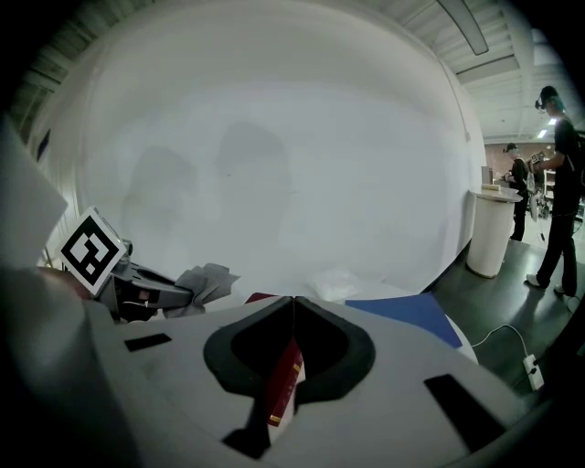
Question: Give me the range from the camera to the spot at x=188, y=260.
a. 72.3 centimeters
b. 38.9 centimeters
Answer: b. 38.9 centimeters

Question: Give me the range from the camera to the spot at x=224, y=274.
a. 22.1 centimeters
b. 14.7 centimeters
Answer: a. 22.1 centimeters

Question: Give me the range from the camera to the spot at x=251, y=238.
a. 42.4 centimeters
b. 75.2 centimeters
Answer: a. 42.4 centimeters

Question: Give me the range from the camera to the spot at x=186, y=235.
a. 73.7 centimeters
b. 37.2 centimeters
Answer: b. 37.2 centimeters

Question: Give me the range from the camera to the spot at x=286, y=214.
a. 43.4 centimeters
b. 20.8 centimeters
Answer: a. 43.4 centimeters

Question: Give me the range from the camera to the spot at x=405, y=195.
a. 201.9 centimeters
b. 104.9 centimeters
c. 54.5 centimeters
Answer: c. 54.5 centimeters

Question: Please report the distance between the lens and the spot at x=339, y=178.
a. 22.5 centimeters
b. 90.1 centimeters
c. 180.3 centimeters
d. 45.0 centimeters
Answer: d. 45.0 centimeters

